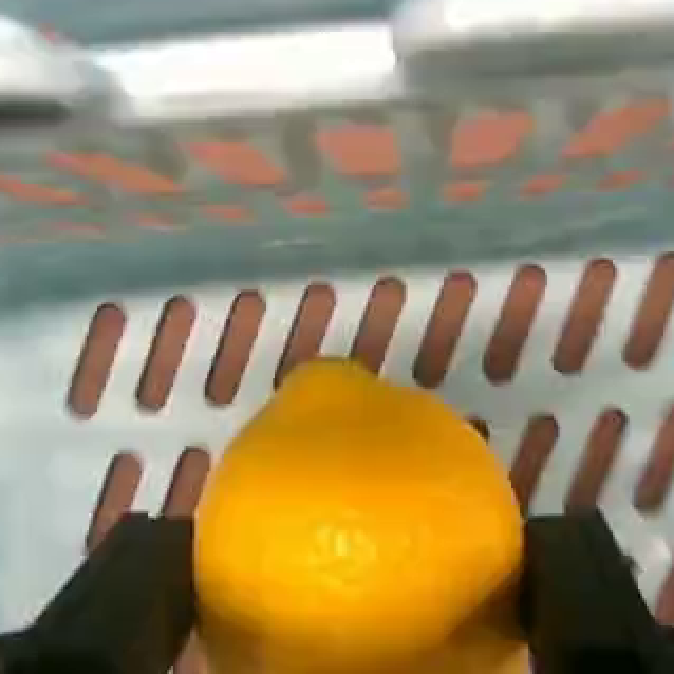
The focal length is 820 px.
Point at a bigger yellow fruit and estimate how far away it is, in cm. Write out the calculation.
Location: (360, 522)
Edges: (195, 568), (518, 568)
Apparent span = 518 − 195 = 323 px
Physical span ≈ 4.9 cm
Distance from the camera = focal length × physical span / apparent span = 820 × 4.9 / 323 = 12.4 cm
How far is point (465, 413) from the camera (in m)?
0.257
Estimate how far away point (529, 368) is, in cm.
25.6
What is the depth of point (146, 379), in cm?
25.7
